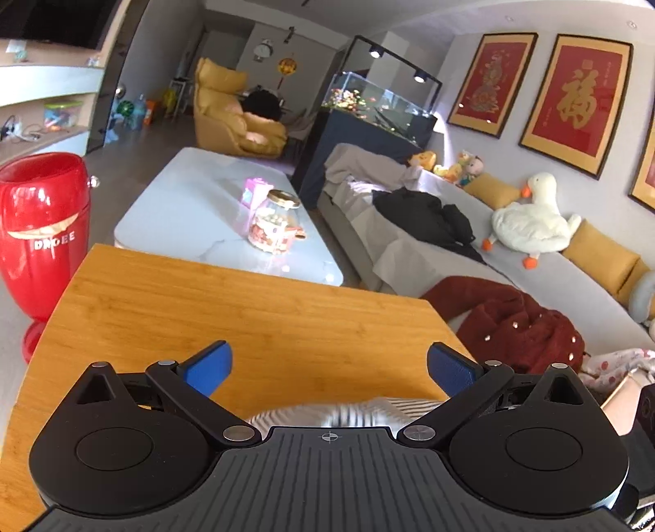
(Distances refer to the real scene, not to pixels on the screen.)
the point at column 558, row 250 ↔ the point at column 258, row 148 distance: 6.8 feet
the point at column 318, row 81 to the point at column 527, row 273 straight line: 17.3 feet
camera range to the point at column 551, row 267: 4.0 feet
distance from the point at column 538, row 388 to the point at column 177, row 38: 16.8 feet
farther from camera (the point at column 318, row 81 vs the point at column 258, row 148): the point at column 318, row 81
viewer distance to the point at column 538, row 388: 0.2 feet
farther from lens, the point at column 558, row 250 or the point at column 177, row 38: the point at column 177, row 38
